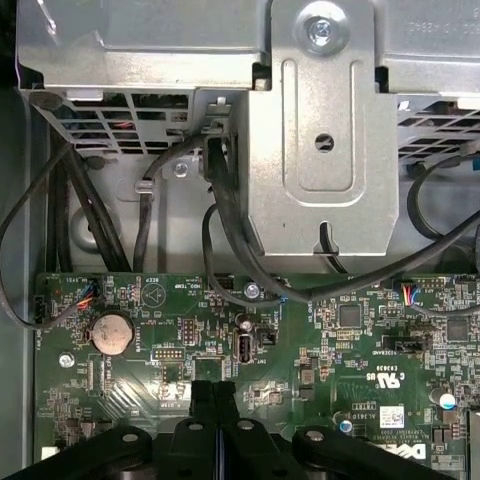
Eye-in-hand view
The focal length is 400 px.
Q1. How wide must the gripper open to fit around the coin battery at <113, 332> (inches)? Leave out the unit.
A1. 0.8

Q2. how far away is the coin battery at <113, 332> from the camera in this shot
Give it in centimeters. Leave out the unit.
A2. 19.6

